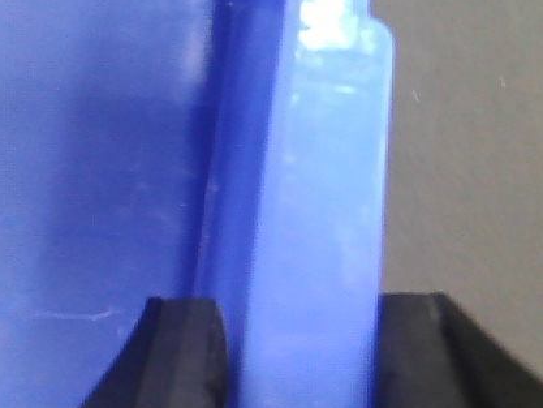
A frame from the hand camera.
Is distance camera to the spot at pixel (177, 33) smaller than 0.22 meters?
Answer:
nope
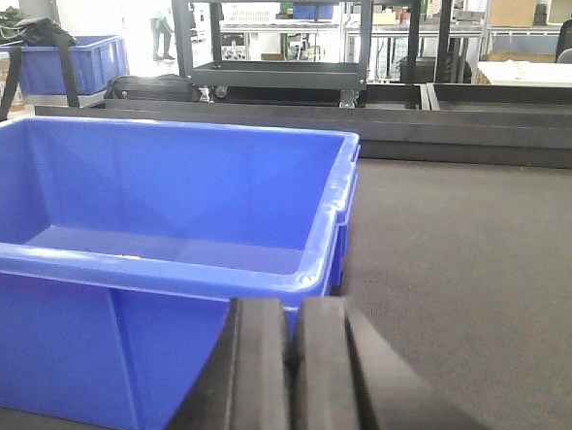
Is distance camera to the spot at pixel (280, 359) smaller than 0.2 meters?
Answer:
yep
